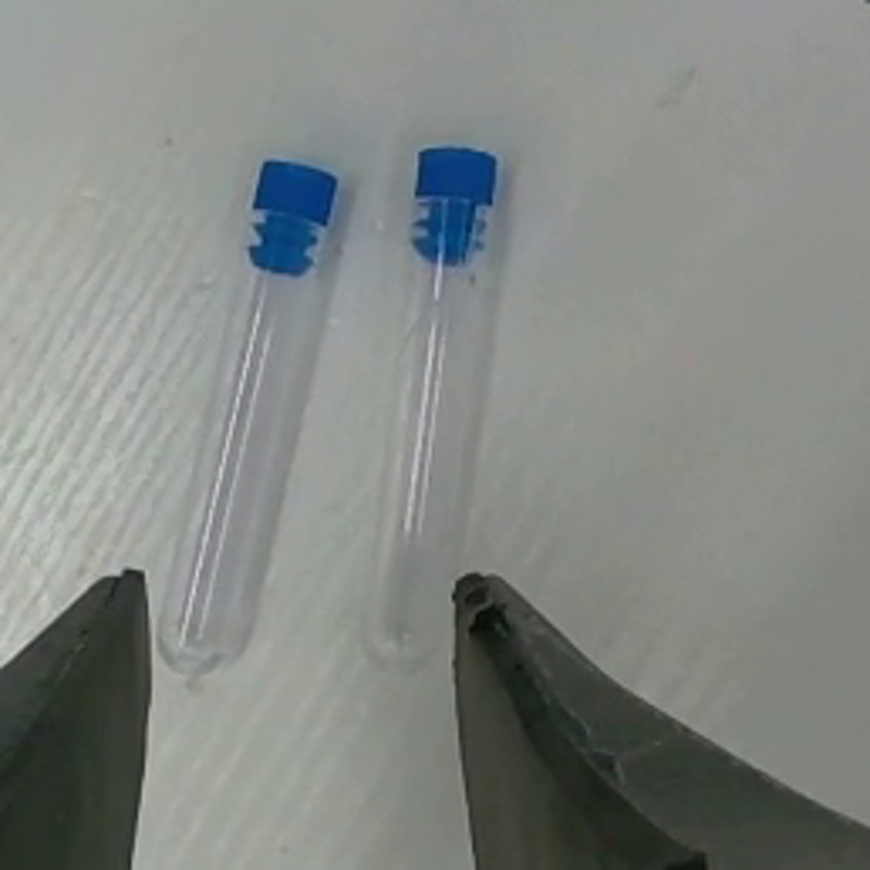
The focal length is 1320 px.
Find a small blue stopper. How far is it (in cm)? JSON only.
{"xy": [298, 197], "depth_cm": 21.0}
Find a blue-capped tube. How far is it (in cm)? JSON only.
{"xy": [254, 423], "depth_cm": 22.0}
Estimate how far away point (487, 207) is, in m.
0.212
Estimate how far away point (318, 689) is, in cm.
21.8
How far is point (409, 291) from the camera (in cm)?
21.7
